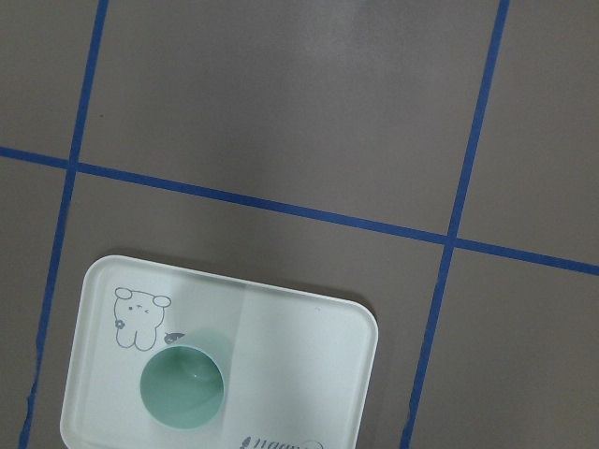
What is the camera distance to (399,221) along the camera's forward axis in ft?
1.466

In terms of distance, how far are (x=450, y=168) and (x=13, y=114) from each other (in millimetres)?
459

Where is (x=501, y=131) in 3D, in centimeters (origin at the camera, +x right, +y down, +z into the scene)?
(20.5, -9.3, 44.0)

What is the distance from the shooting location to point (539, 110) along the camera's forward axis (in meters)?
0.438

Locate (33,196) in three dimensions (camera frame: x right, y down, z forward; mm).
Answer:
(-281, -28, 455)

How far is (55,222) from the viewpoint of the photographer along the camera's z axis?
455mm

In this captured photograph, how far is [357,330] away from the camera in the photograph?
1.475 ft

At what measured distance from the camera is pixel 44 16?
0.446 m

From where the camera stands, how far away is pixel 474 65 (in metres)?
0.438

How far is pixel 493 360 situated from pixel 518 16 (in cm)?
35.4

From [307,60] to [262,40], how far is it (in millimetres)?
50

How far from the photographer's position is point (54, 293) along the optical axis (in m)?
0.459

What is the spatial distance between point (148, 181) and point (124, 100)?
0.285 feet

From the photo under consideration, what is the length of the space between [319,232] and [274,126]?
0.119 m

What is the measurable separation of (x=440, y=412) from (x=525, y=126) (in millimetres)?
311

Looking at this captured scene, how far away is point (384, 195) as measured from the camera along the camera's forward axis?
0.446 metres

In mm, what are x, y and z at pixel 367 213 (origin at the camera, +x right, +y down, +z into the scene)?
(70, -10, 447)

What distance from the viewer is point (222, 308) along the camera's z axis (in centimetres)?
45.1
